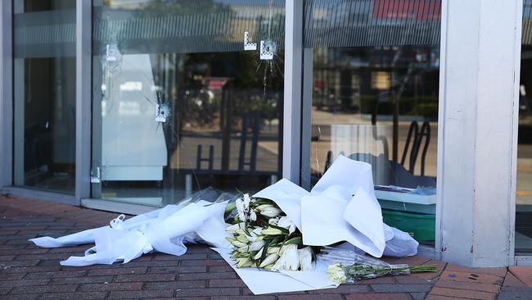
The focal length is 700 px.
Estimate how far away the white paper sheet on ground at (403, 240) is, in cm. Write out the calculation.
Opposite edges: (385, 243), (418, 243)
True size ≈ 22.5 cm
Size in pixels = 418 − 385 = 33 px
Depth = focal length × true size ÷ size in pixels = 700 × 22.5 ÷ 33 = 477.3 cm
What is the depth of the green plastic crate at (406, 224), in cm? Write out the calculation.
Opposite edges: (383, 219), (435, 226)
True size ≈ 37.9 cm
Size in pixels = √((435 − 383)² + (226 − 219)²) = 52 px
Depth = focal length × true size ÷ size in pixels = 700 × 37.9 ÷ 52 = 510.2 cm
